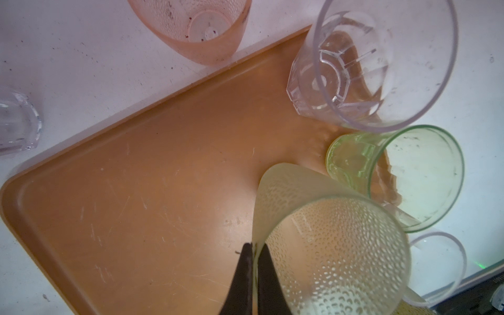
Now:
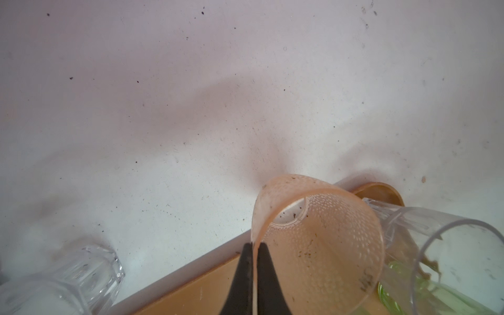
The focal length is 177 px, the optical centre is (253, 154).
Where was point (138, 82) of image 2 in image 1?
out of view
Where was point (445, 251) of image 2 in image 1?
[387, 75]
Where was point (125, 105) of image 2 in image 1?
out of view
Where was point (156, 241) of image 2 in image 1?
[74, 86]
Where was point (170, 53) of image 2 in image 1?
out of view
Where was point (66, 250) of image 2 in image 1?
out of view
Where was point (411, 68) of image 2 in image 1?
out of view
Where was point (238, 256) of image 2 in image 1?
[166, 109]
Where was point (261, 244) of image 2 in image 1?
on the gripper
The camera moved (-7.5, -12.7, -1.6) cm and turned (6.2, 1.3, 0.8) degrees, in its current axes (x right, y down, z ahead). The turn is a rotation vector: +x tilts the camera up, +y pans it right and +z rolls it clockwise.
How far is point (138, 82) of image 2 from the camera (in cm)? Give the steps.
Match in image 1: out of view, so can't triangulate
Depth ≈ 17.8 cm
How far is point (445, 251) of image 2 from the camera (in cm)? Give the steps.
Match in image 1: (387, 75)
Lens distortion: small, but non-square pixels can throw off triangulation
Depth ≈ 16.1 cm
